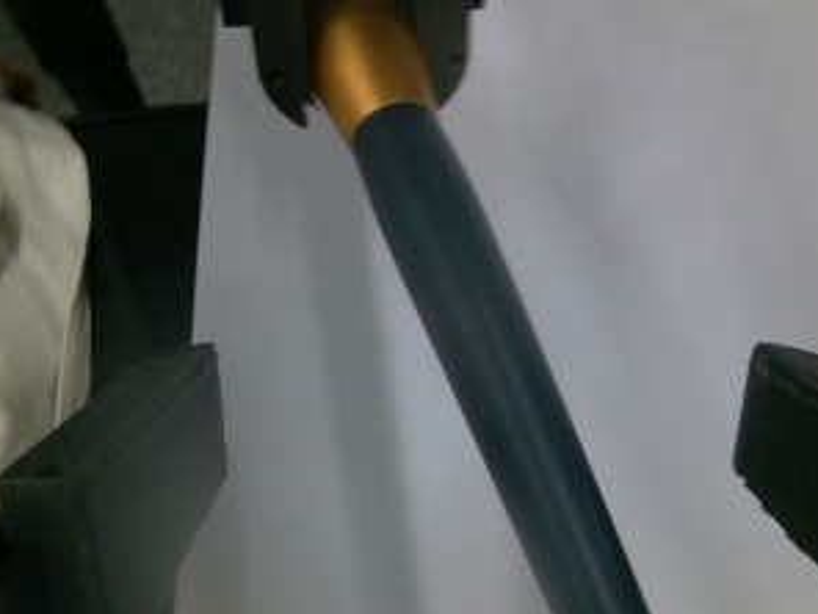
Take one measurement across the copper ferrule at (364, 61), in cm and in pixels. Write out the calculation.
Actual span ~ 2.1 cm
Edges: (316, 82), (416, 40)
Apparent span = sqrt((416 - 316)**2 + (82 - 40)**2) = 108 px
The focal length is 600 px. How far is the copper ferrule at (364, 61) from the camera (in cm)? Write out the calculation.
Distance from the camera = focal length * actual span / apparent span = 600 * 2.1 / 108 = 11.7 cm
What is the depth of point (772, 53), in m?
0.215
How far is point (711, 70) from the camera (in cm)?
21.4
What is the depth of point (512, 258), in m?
0.198
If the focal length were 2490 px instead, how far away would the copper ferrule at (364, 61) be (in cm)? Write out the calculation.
Distance from the camera = focal length * actual span / apparent span = 2490 * 2.1 / 108 = 48.4 cm
